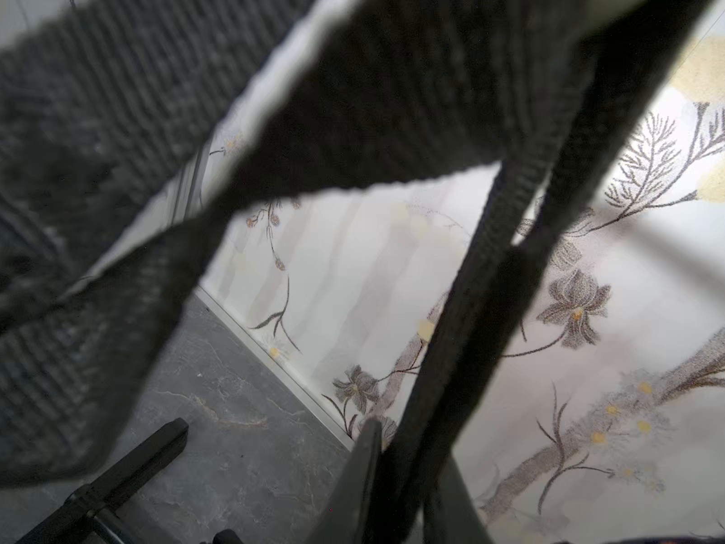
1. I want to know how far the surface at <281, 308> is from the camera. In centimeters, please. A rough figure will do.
The depth is 66 centimeters.
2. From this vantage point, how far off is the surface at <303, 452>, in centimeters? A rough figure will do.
I'd estimate 56 centimeters.
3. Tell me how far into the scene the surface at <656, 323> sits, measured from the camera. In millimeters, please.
It's about 355 millimeters away.
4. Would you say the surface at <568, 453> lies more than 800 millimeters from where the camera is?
no
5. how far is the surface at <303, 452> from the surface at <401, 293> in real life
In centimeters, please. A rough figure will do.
About 32 centimeters apart.
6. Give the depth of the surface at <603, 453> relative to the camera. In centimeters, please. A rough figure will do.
Somewhere near 42 centimeters.
